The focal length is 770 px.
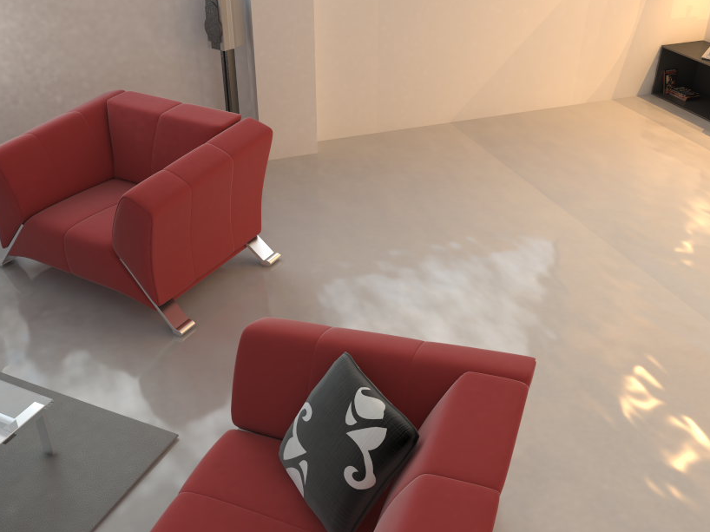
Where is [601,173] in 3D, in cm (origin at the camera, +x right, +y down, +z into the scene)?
(161, -61, 507)

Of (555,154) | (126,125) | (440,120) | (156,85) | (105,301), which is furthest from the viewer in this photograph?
(440,120)

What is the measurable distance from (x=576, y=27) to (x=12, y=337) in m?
4.50

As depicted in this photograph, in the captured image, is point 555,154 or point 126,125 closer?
point 126,125

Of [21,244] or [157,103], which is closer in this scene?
[21,244]

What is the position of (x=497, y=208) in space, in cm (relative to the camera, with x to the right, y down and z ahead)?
(85, -34, 464)

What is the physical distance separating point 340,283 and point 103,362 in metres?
1.22

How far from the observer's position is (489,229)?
4417 millimetres

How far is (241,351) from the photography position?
7.99 feet

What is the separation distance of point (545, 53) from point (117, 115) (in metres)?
3.32

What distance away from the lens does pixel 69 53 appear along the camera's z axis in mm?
4646

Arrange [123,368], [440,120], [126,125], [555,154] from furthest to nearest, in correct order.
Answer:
[440,120], [555,154], [126,125], [123,368]

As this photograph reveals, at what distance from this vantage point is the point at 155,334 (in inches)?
140

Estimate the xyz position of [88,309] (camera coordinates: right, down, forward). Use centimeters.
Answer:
(-130, 21, 372)

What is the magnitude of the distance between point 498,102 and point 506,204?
1.51 metres

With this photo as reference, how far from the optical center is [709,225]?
4464 millimetres

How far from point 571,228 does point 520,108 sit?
6.13 ft

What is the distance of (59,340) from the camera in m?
3.51

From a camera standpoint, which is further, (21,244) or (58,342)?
(21,244)

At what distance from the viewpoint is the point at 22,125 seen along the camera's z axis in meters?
4.75

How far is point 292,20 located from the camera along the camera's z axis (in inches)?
190

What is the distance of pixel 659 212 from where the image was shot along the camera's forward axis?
15.1ft

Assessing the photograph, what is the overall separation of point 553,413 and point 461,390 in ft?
3.74
